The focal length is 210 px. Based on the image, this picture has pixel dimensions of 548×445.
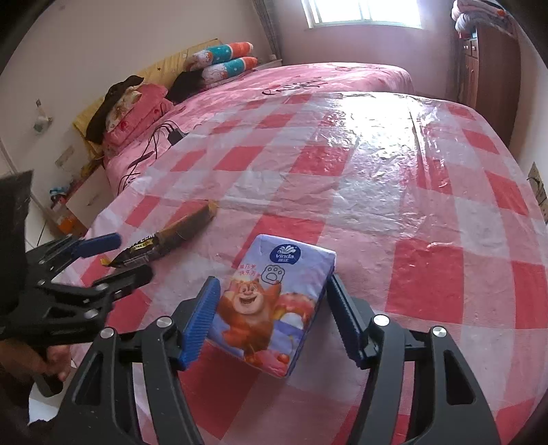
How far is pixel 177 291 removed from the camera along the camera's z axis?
0.499 ft

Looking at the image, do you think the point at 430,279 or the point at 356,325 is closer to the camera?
the point at 356,325

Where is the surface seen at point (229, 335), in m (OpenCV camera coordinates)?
(-0.024, 0.055, 0.094)

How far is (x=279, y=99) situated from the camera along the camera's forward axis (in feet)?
1.32

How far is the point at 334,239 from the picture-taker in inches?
5.76

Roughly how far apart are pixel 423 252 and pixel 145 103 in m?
1.90

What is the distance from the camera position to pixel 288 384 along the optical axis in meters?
0.09

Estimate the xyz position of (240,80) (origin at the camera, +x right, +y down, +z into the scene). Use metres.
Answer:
(-0.307, -1.235, 1.456)

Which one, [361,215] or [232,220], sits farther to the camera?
[232,220]

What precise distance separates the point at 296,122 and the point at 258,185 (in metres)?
0.15

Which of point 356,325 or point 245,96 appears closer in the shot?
point 356,325

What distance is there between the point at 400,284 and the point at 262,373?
3.86 inches

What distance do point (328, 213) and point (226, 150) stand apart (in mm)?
199

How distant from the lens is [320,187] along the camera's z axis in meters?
0.18

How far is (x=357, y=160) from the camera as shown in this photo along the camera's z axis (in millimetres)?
198

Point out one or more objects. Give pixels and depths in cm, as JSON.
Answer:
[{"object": "wrapper", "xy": [171, 240], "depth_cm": 18.1}, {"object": "purple Vinda tissue pack", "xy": [274, 308], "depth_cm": 9.8}]

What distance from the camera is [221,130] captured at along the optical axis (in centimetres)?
36.1

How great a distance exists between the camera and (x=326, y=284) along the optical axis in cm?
10.8
